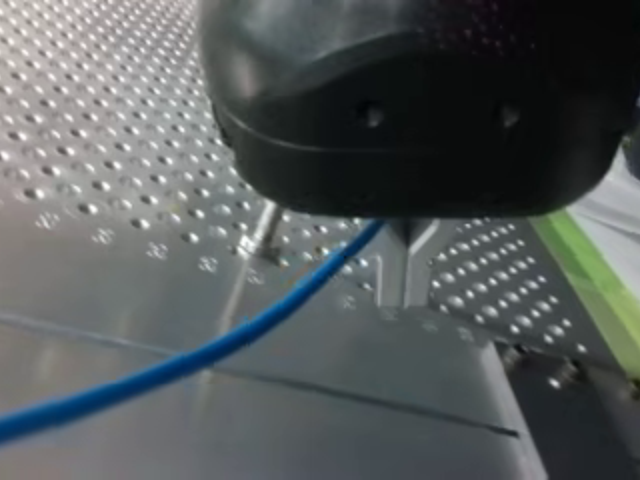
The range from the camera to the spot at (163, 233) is 0.25 metres.
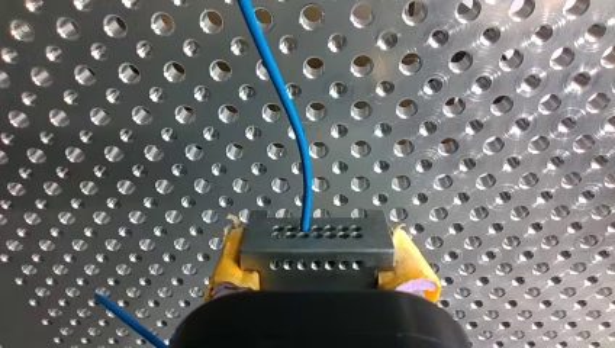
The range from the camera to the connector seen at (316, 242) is 0.12 metres.
